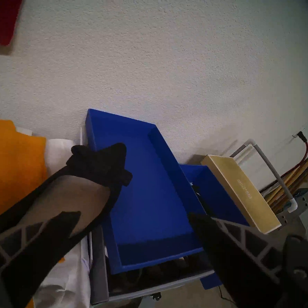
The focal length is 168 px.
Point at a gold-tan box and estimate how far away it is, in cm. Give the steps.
Position in the image: (242, 191)
Edges: (212, 155), (272, 230)
Span in pixels = sqrt((272 - 212)^2 + (230 - 155)^2) = 96 px
Actual span: about 28.1 cm
Distance from the camera = focal length * actual span / span in pixels = 168 * 28.1 / 96 = 49.2 cm
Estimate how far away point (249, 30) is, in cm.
27.2
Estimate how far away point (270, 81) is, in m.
0.404
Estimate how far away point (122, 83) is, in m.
0.318
